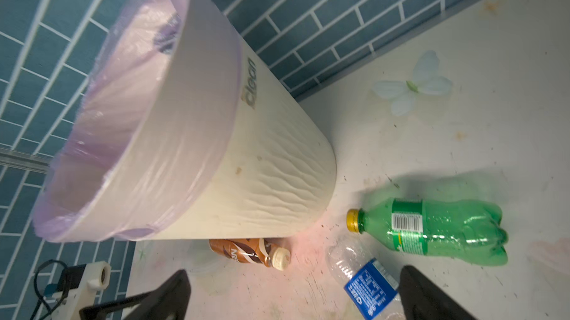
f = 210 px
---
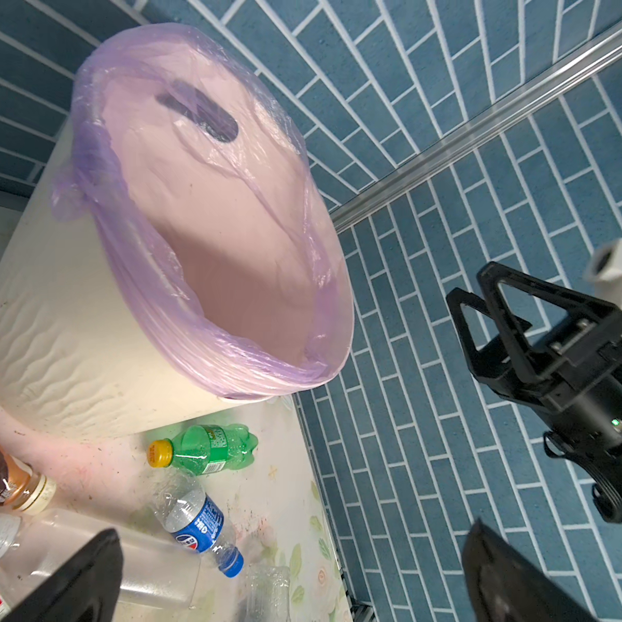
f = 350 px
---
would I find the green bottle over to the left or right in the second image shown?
left

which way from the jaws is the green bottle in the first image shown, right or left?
right

